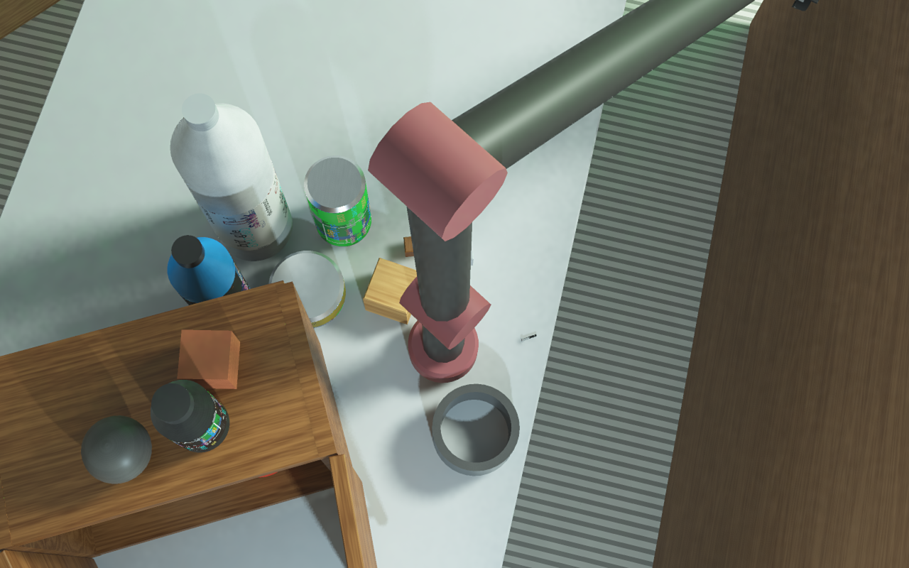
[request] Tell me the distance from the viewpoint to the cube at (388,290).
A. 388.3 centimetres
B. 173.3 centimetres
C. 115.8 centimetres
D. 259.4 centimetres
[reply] C
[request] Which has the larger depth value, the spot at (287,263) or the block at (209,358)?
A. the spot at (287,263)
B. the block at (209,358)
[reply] A
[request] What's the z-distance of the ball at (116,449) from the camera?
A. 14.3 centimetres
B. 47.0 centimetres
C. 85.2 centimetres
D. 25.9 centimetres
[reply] C
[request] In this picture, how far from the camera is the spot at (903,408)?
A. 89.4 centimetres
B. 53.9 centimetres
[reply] A
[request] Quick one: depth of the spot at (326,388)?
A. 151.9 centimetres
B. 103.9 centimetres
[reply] B
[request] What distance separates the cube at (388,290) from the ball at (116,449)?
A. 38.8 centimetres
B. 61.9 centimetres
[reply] A
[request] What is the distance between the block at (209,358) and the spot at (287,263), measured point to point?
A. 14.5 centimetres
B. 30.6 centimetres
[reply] B
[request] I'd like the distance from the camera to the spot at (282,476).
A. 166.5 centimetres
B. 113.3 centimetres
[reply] B
